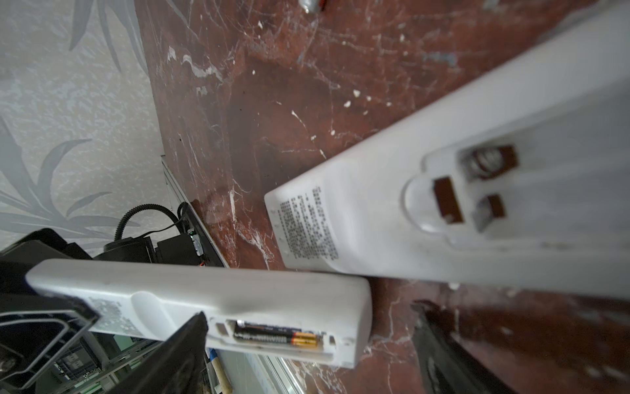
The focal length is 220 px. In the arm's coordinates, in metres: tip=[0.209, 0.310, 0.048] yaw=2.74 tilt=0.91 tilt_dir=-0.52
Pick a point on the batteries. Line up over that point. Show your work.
Batteries: pixel (277, 337)
Where the gripper would land: (309, 322)
Gap right in the picture ≈ -0.013 m
Gap up in the picture ≈ -0.015 m
Picture right, in the arm's axes = (cos(yaw), sin(yaw)) = (cos(2.74), sin(2.74)) = (-0.920, 0.391)
Picture up, in the arm's axes = (-sin(yaw), cos(yaw)) = (-0.391, -0.920)
Move = gap right · picture right + gap up · picture up = -0.013 · (-0.920, 0.391) + (-0.015) · (-0.391, -0.920) = (0.018, 0.009) m
Goal = tip + move = (0.209, 0.310) + (0.018, 0.009) = (0.227, 0.319) m
Distance to move = √(0.018² + 0.009²) = 0.02012 m
Lined up already (within 0.02 m)? 0.02012 ≥ 0.02, so no
